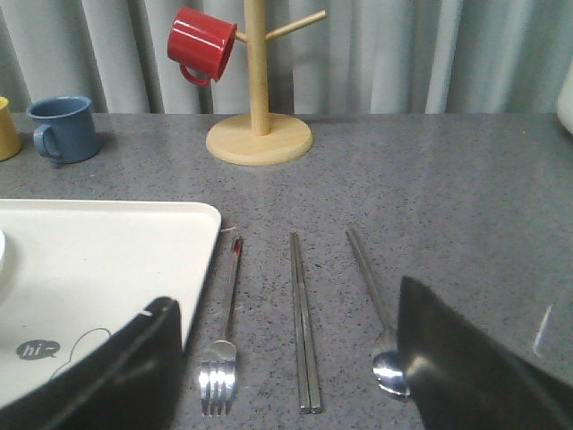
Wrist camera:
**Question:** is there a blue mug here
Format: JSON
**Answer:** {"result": true}

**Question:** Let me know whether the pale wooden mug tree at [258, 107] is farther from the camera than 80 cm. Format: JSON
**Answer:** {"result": false}

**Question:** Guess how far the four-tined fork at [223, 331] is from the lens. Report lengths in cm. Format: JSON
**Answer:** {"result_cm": 34.0}

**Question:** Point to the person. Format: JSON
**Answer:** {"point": null}

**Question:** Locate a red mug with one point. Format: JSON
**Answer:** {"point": [202, 42]}

